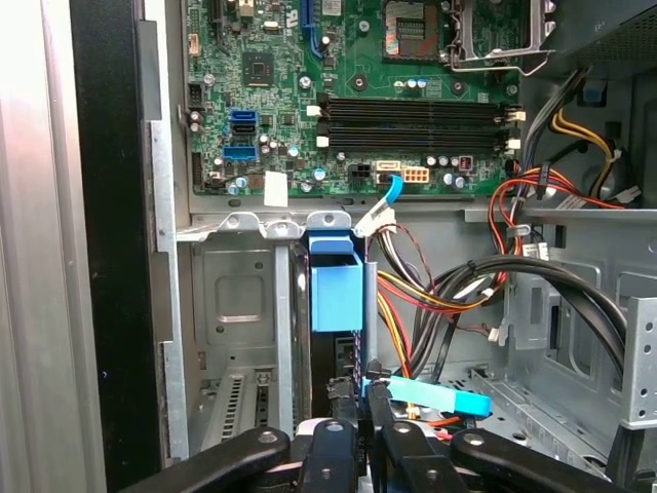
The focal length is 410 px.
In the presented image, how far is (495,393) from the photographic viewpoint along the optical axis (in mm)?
309

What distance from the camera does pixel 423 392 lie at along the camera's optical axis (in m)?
0.18

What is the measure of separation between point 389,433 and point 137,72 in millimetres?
137

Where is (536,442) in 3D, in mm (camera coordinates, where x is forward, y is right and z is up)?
(250, 129, -119)

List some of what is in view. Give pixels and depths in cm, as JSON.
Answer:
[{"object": "green motherboard", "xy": [308, 61], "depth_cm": 29.5}, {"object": "disk", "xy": [338, 354], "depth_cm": 17.3}, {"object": "open computer case", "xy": [113, 257], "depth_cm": 13.5}]

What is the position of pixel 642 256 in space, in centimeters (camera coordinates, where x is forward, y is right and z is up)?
(21.6, 16.9, -0.3)

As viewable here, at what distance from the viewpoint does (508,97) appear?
318mm

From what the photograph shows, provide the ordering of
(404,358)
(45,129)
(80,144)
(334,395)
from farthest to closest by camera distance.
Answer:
(45,129) > (404,358) > (334,395) > (80,144)

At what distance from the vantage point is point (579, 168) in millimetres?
343

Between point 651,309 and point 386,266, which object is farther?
point 386,266

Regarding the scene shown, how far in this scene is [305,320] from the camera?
171 mm

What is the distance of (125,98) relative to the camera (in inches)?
5.17

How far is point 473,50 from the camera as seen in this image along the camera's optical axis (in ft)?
1.01

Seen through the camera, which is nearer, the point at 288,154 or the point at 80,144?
the point at 80,144

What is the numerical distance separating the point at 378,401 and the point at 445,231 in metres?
0.22

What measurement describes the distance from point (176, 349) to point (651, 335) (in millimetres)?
206

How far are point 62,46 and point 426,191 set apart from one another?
28.6 centimetres

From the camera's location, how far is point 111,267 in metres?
0.14
